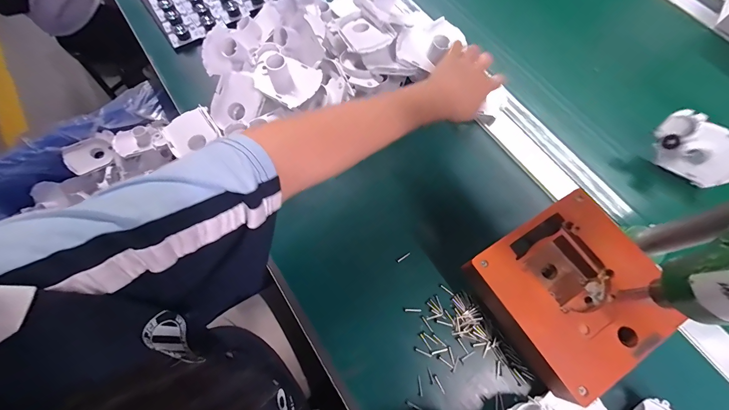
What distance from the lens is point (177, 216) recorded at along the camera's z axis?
211mm

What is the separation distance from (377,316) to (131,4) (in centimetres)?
64.7

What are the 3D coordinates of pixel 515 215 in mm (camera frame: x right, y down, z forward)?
(189, 13, 399)

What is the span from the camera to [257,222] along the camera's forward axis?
0.862 ft

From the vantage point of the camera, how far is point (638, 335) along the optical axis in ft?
0.95

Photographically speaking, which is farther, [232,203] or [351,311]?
[351,311]

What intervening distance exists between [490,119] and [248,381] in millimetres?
432

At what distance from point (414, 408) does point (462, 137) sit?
0.34 metres

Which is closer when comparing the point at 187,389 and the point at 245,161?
the point at 187,389

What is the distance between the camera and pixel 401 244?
0.39m

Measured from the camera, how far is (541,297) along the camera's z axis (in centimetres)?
30.7

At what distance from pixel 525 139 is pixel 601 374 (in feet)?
1.00

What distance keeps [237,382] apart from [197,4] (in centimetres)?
57.0

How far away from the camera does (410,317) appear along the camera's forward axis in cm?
36.2

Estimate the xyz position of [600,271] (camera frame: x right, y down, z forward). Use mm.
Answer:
(239, 67, 323)

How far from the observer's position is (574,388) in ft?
0.92

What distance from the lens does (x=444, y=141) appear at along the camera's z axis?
420 millimetres

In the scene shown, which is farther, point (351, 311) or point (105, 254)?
point (351, 311)

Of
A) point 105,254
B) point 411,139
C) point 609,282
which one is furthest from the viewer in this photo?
point 411,139

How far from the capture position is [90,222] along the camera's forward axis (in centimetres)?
17.9

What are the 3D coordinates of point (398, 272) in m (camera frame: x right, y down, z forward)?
(0.040, 0.081, 0.380)

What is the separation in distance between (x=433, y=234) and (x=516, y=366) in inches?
6.53

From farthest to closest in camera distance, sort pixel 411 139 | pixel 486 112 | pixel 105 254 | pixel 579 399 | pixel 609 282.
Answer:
pixel 486 112, pixel 411 139, pixel 609 282, pixel 579 399, pixel 105 254
